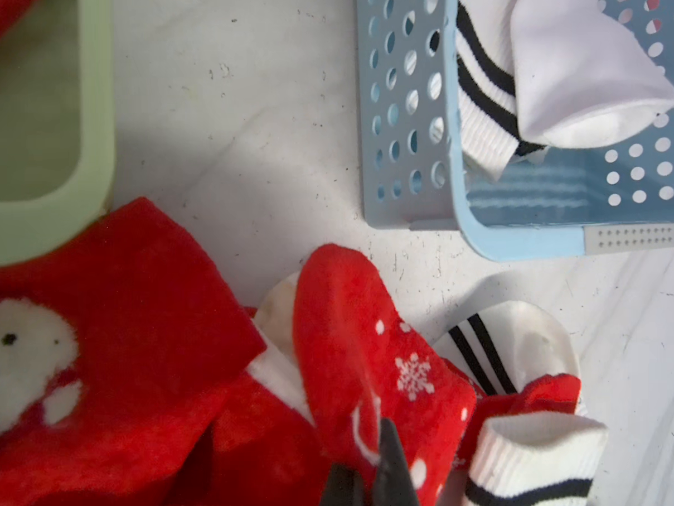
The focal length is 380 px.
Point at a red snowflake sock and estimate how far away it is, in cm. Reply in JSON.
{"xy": [357, 394], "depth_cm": 8.4}
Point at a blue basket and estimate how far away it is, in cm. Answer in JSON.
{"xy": [635, 194], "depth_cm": 25.8}
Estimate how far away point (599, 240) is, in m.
0.155
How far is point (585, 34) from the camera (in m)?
0.204
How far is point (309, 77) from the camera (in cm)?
18.8
